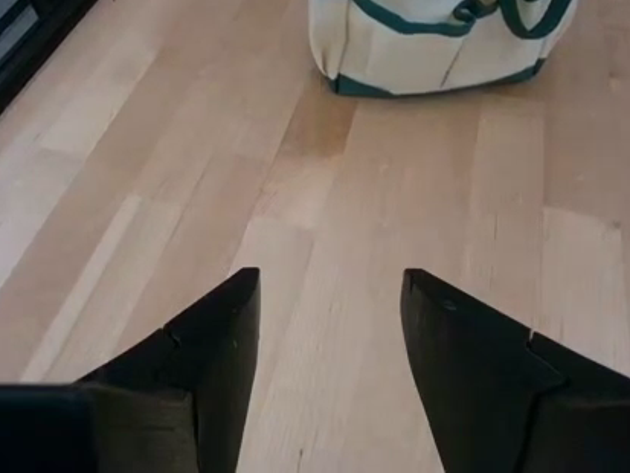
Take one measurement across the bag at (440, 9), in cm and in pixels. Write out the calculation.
Actual size ≈ 18.1 cm
Edge pixels: (308, 9), (575, 9)
Size in the image = 575 - 308 = 267 px
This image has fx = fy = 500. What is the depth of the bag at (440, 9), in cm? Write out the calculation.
Depth = focal length · actual size / size in the image = 500 · 18.1 / 267 = 33.9 cm
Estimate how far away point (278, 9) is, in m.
0.47
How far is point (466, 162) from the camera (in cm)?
35.5
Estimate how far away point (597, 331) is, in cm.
28.0
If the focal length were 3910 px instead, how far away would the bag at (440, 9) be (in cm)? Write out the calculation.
Depth = focal length · actual size / size in the image = 3910 · 18.1 / 267 = 265.1 cm
